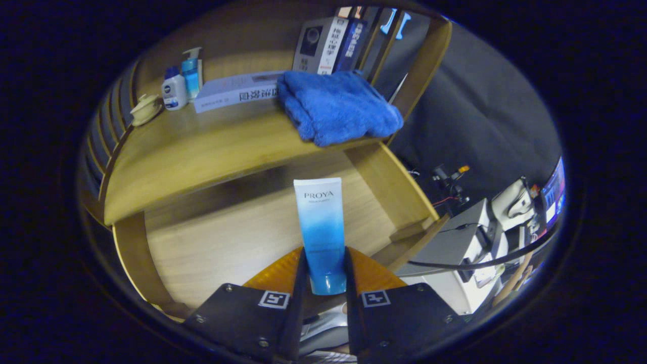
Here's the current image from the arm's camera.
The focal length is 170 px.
> Tell me the distance from the viewpoint to the desk at pixel (191, 151). I need it in centimeters.
16.4 cm.
> What's the distance from my viewpoint to the blue-and-white tube at pixel (322, 230) in centimeters?
12.8 cm.
> Distance of the point at (256, 110) from the lens in centimeters?
23.9 cm.
> Tell me the distance between the camera and the open wooden drawer at pixel (222, 242). I need it in centimeters.
31.7 cm.
> Would the point at (259, 161) be farther from the viewpoint than the point at (327, 276)? Reply YES or NO.
YES.
> In three-dimensional space, how far apart are the desk at pixel (191, 151) and the open wooden drawer at pixel (222, 242) in centimeters?
26.5 cm.
> What's the length of the vector from the blue-and-white tube at pixel (322, 230) to the point at (256, 110) in centimeters?
25.4 cm.
> Quick check: how far is the point at (276, 136) from the point at (286, 159) in centimeters?
4.9 cm.
